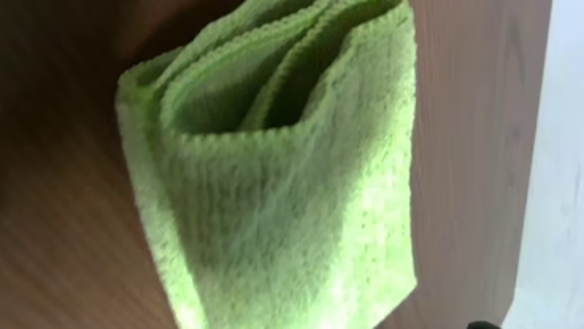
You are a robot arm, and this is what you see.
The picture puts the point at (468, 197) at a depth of 49.6 centimeters.
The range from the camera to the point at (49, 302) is 14.2 centimeters.
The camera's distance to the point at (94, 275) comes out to 15.3 centimeters.
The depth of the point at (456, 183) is 44.8 centimeters.
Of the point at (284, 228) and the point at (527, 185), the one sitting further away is the point at (527, 185).
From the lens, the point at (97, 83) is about 13.4 centimeters away.
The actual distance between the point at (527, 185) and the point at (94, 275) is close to 66.1 centimeters.
